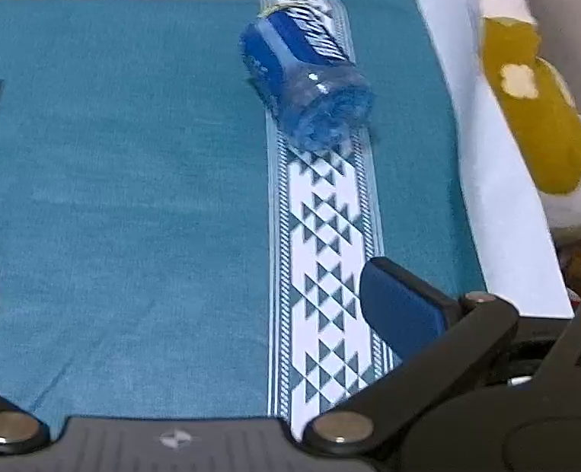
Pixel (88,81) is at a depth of 39 cm.
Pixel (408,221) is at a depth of 37 cm.
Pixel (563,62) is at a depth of 91 cm.
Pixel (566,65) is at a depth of 91 cm.
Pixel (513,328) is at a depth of 9 cm.
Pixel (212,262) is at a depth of 34 cm.
